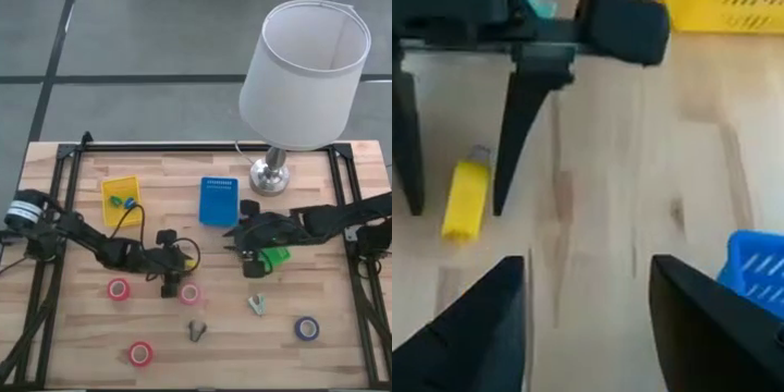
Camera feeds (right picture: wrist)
**camera distance: the stapler at [464, 200] less than pixel [540, 172]?**
Yes

**100 mm: is pixel [709, 346] farther than that from the camera?**
No

**Which is at a greater distance from the camera, pixel [466, 339] or pixel [532, 148]?**
Pixel [532, 148], by depth.

**What's the depth of pixel [633, 334] in this frame?**
Around 267 mm.

